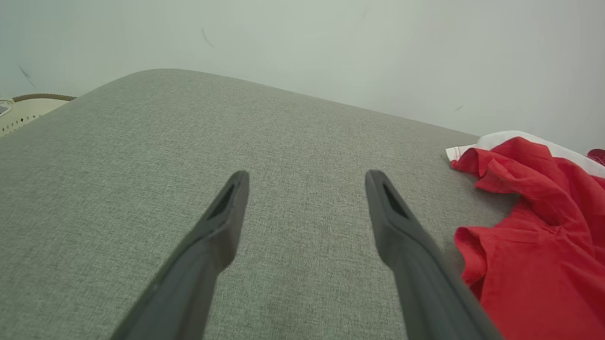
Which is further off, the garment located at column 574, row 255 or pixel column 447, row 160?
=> Pixel column 447, row 160 is the more distant one.
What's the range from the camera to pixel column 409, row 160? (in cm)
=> 32.8 centimetres or so.
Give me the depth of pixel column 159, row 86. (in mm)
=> Its depth is about 384 millimetres.
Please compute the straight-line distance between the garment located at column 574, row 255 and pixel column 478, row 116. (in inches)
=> About 18.6 inches.
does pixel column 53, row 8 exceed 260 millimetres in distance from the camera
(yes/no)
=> Yes.
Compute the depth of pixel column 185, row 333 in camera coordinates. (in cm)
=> Pixel column 185, row 333 sits about 6.3 centimetres away.
